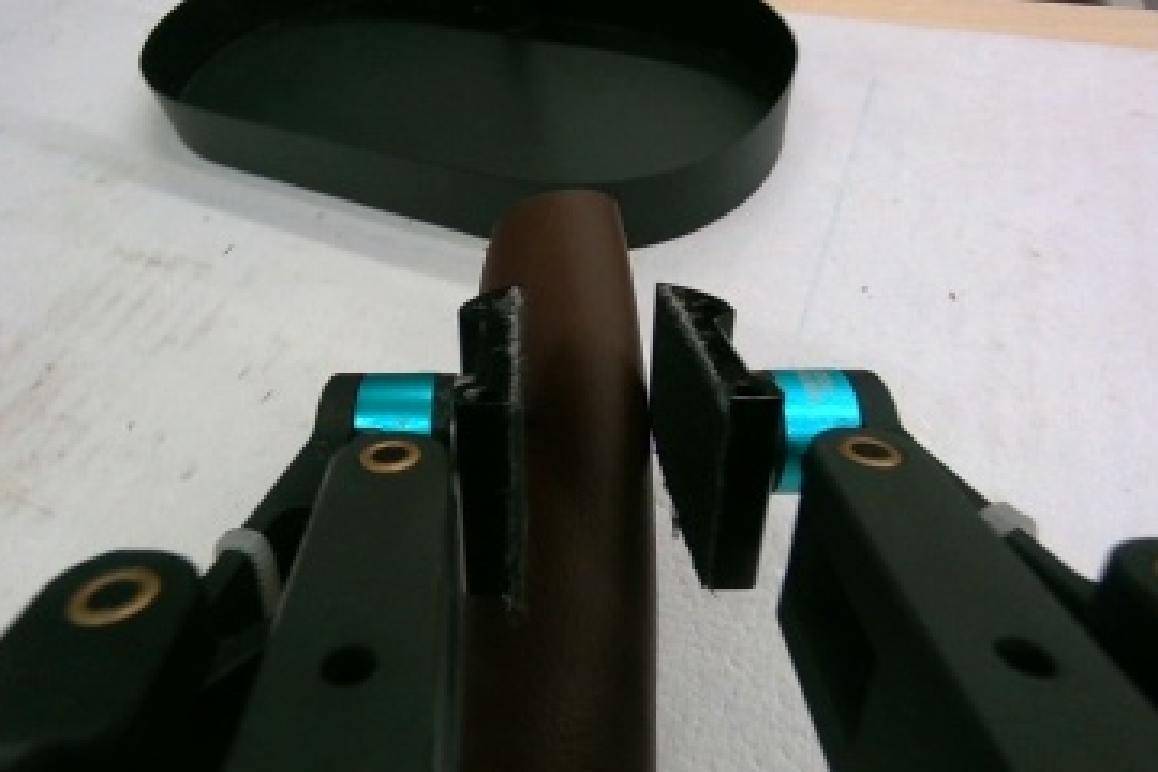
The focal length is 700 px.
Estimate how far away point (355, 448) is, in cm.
7.6
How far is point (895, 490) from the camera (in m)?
0.068
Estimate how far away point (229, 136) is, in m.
0.284
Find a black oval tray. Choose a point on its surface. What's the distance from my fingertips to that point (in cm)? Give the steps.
Where the fingertips would meet: at (588, 426), depth ≈ 11.2 cm
Black oval tray: at (426, 107), depth ≈ 31.5 cm
Forward = object depth - fingertip depth = 31.5 - 11.2 = 20.3 cm
Right of the fingertips ≈ -5.7 cm
Down from the fingertips ≈ -13.2 cm
Total distance = √(forward² + right² + down²) = √(20.3² + (-5.7)² + (-13.2)²) = 24.9 cm
